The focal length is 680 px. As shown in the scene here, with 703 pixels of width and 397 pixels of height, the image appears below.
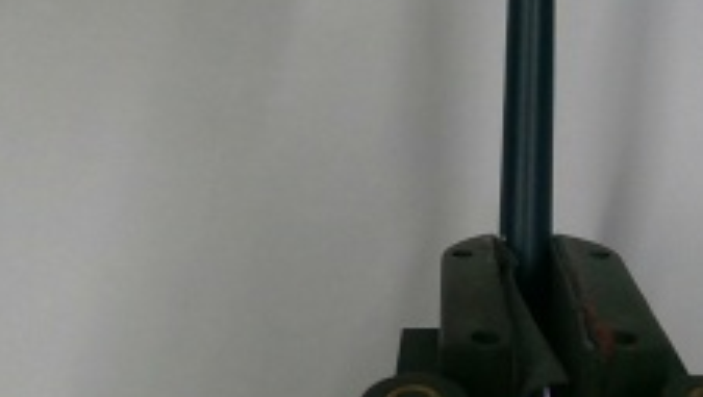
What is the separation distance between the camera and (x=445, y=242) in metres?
0.149

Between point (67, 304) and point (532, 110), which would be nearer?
point (532, 110)

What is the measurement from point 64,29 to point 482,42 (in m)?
0.096

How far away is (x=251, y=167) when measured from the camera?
0.160 meters

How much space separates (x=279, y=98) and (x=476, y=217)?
2.04 inches

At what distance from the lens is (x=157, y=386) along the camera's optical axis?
0.161 meters

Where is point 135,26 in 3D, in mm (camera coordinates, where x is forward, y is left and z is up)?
(168, 48, 39)

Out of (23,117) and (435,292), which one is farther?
(23,117)

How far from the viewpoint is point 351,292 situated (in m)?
0.153

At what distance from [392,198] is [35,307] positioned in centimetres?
8.8

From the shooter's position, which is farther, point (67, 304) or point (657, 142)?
point (67, 304)

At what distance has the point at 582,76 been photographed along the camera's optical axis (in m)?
0.145

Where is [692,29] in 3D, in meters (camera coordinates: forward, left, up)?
(0.141, -0.074, 0.037)

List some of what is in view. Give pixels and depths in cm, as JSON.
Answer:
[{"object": "thin dark pencil", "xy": [526, 60], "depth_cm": 9.5}]

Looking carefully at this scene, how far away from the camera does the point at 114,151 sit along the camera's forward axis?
16.8 cm

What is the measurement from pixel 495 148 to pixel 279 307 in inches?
2.37

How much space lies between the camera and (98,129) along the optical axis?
0.553ft

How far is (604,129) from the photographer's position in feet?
0.470
